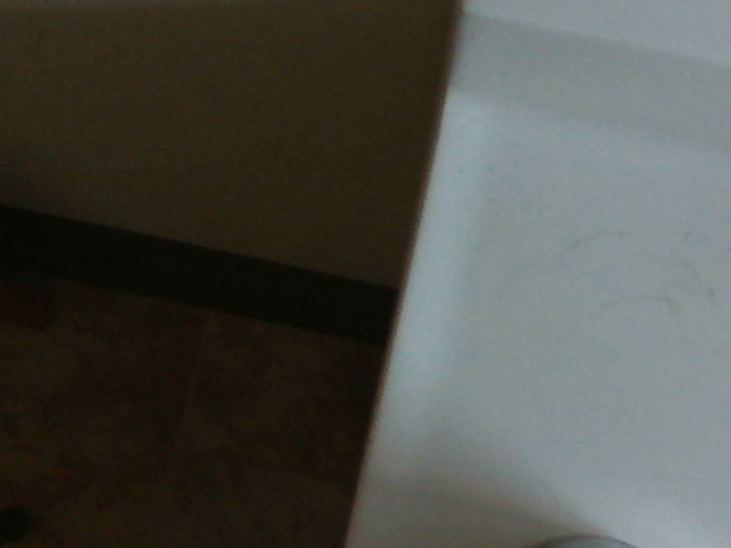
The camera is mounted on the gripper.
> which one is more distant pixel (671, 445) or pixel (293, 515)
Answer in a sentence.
Looking at pixel (671, 445) and pixel (293, 515), the one further back is pixel (293, 515).
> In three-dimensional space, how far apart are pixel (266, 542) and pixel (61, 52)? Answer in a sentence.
A string stretched from pixel (266, 542) to pixel (61, 52) would measure 720 mm.
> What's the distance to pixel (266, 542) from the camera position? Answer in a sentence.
The camera is separated from pixel (266, 542) by 1184 mm.
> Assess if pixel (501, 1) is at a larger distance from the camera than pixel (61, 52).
no
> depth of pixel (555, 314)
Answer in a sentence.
The distance from the camera to pixel (555, 314) comes out to 368 mm.
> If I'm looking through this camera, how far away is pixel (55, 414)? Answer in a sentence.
As far as I can tell, pixel (55, 414) is 1216 mm from the camera.
